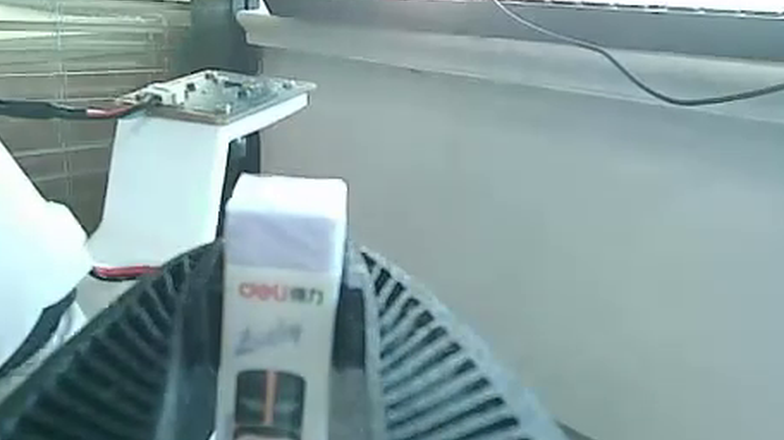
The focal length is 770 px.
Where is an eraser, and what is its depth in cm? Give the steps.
Pixel: (282, 358)
Opposite edges: (221, 350), (333, 356)
Apparent size = sqrt((333 - 221)^2 + (356 - 350)^2) = 112 px
Real size: about 1.7 cm
Depth = focal length * real size / apparent size = 770 * 1.7 / 112 = 11.7 cm
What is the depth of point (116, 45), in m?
0.765
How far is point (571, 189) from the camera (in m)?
0.543
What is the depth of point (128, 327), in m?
0.104
